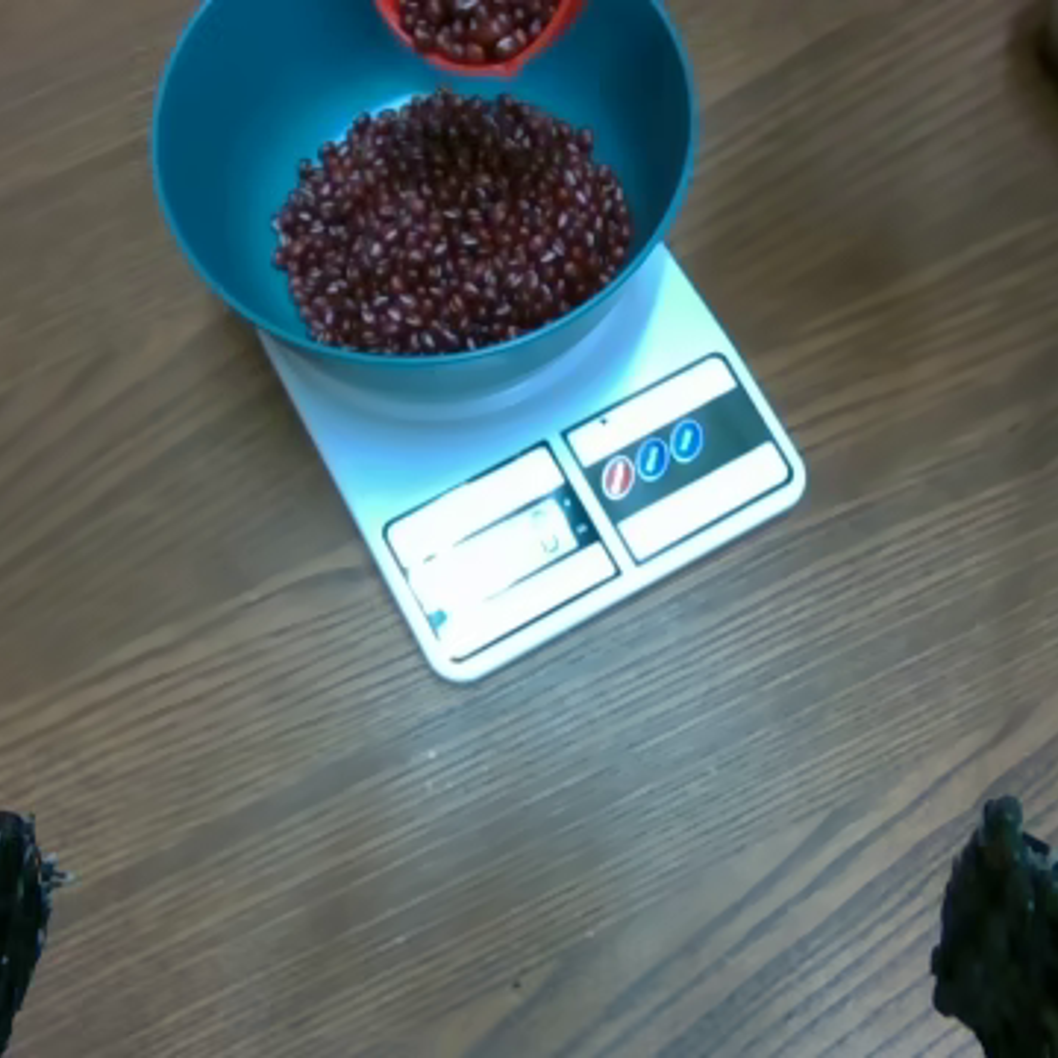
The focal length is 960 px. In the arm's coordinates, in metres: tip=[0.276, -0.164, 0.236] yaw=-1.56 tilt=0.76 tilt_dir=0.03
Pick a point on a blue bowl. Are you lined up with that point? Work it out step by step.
Blue bowl: pixel (286, 63)
Spot straight below the gripper: (519, 845)
Offset right in the picture ≈ -0.082 m
Offset up in the picture ≈ 0.262 m
Picture right, in the arm's axes = (cos(yaw), sin(yaw)) = (cos(-1.56), sin(-1.56)) = (0.011, -1.000)
Picture up, in the arm's axes = (-sin(yaw), cos(yaw)) = (1.000, 0.011)
Move = offset right * picture right + offset up * picture up = -0.082 * (0.011, -1.000) + 0.262 * (1.000, 0.011) = (0.261, 0.085) m
Target = tip + move = (0.276, -0.164) + (0.261, 0.085) = (0.537, -0.079) m
Length of the move = sqrt(0.261^2 + 0.085^2) = 0.274 m
Lined up (within 0.02 m)? 0.274 >= 0.02, so no
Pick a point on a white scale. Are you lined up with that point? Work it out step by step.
White scale: pixel (548, 486)
Spot straight below the gripper: (519, 845)
Offset right in the picture ≈ 0.010 m
Offset up in the picture ≈ 0.124 m
Picture right, in the arm's axes = (cos(yaw), sin(yaw)) = (cos(-1.56), sin(-1.56)) = (0.011, -1.000)
Picture up, in the arm's axes = (-sin(yaw), cos(yaw)) = (1.000, 0.011)
Move = offset right * picture right + offset up * picture up = 0.010 * (0.011, -1.000) + 0.124 * (1.000, 0.011) = (0.124, -0.009) m
Target = tip + move = (0.276, -0.164) + (0.124, -0.009) = (0.400, -0.173) m
Length of the move = sqrt(0.124^2 + (-0.009)^2) = 0.124 m
Lined up (within 0.02 m)? 0.124 >= 0.02, so no
